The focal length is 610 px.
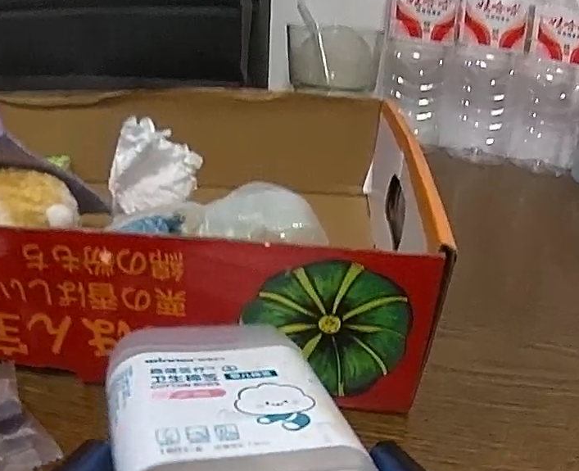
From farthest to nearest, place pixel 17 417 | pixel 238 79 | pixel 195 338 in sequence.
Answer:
pixel 238 79, pixel 17 417, pixel 195 338

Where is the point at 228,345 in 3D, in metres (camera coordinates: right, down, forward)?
(-0.017, 0.030, 0.165)

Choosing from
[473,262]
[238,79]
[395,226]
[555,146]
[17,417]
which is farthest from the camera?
[555,146]

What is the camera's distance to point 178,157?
0.988 feet

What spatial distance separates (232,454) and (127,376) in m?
0.046

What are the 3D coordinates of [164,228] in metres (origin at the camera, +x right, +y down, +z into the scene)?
(-0.048, -0.003, 0.231)

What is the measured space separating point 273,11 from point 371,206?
268 millimetres

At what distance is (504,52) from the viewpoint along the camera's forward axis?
19.29 inches

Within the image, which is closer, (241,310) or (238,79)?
(241,310)

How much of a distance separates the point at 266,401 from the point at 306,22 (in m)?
0.488

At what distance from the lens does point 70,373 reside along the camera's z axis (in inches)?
9.13

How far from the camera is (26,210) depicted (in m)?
0.260

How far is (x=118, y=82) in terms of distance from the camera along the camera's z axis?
498 millimetres

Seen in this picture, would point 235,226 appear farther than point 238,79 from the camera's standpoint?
No

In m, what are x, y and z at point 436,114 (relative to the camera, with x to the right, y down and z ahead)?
(0.134, -0.111, 0.535)

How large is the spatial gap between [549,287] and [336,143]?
6.58 inches

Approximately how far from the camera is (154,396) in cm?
13.6

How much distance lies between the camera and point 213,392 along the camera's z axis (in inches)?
5.41

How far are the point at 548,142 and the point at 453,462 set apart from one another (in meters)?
0.407

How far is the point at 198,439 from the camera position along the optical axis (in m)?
0.118

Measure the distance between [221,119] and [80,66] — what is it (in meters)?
0.181

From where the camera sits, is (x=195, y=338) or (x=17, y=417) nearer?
(x=195, y=338)

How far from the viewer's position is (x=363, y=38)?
542 millimetres
